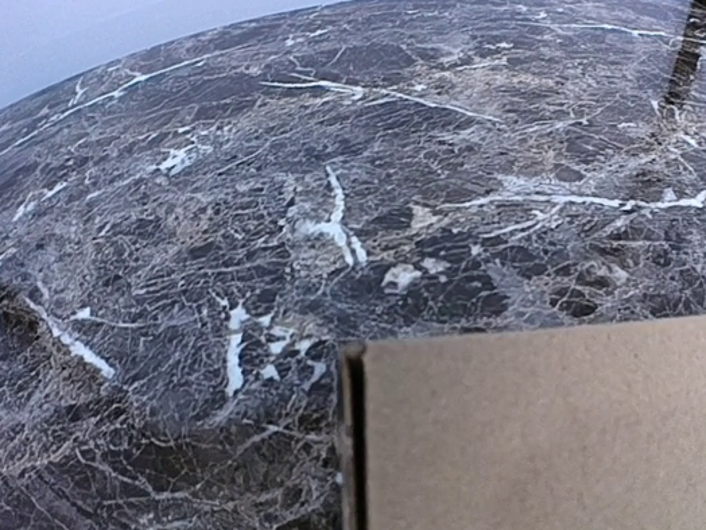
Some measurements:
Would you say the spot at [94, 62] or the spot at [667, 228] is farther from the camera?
spot at [94, 62]

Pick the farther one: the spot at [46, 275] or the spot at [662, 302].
spot at [46, 275]

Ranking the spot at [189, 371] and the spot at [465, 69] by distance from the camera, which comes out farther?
spot at [465, 69]

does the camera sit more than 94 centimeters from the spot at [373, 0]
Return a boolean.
False

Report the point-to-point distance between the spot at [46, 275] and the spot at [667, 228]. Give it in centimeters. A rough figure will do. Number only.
32

